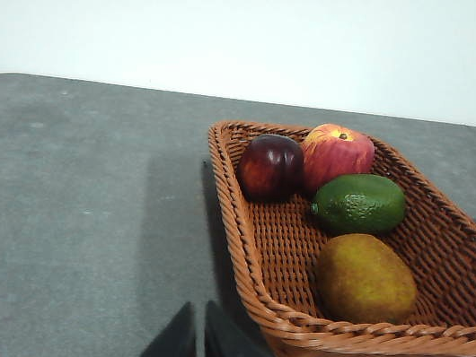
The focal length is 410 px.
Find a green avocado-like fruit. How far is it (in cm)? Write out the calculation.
Location: (360, 203)
Edges: (311, 204), (405, 204)
Size in pixels = 405 − 311 = 94 px
Actual size ≈ 7.8 cm
Distance = focal length × actual size ÷ size in pixels = 410 × 7.8 ÷ 94 = 34.0 cm
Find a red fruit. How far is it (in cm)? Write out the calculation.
Location: (337, 155)
Edges: (302, 163), (370, 140)
Size in pixels = √((370 − 302)² + (163 − 140)²) = 72 px
Actual size ≈ 6.6 cm
Distance = focal length × actual size ÷ size in pixels = 410 × 6.6 ÷ 72 = 37.6 cm
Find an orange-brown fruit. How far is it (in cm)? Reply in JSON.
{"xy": [365, 279], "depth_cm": 25.7}
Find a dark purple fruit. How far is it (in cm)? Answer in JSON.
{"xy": [270, 167], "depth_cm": 37.1}
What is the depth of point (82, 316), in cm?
26.8
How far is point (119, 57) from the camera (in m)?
0.671
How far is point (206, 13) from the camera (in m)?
0.644
